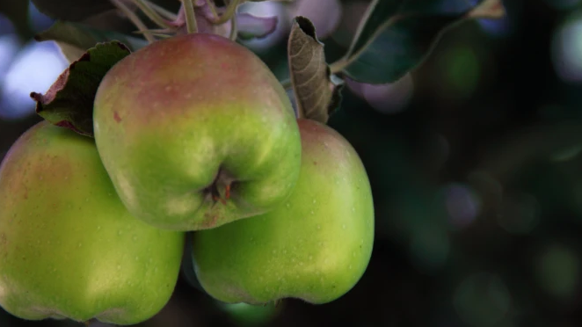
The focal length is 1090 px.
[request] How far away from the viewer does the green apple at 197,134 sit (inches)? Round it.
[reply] Looks like 13 inches.
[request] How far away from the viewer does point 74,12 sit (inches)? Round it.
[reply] Looks like 18 inches.
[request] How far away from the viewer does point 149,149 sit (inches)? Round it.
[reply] Looks like 13 inches.
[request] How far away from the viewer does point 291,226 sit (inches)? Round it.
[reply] Looks like 15 inches.
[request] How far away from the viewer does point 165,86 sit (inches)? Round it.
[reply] Looks like 13 inches.
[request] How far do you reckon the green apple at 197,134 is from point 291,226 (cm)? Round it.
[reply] It's about 7 centimeters.
